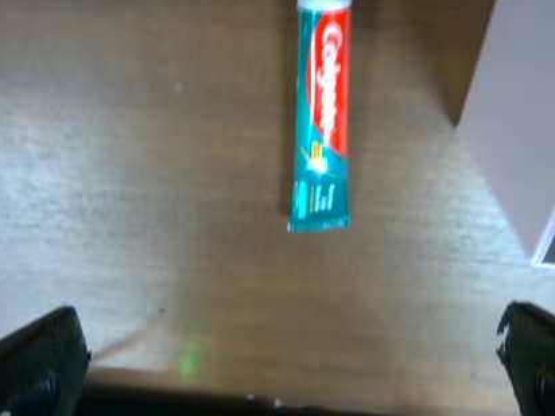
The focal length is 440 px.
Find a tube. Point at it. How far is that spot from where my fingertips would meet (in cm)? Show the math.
Where the fingertips would meet: at (294, 329), depth ≈ 9.5 cm
Tube: at (321, 100), depth ≈ 19.2 cm
Forward = object depth - fingertip depth = 19.2 - 9.5 = 9.7 cm
Right of the fingertips ≈ 1.1 cm
Down from the fingertips ≈ -6.6 cm
Distance = √(forward² + right² + down²) = √(9.7² + 1.1² + (-6.6)²) = 11.8 cm
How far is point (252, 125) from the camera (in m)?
0.221
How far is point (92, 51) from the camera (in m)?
0.204
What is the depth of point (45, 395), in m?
0.082
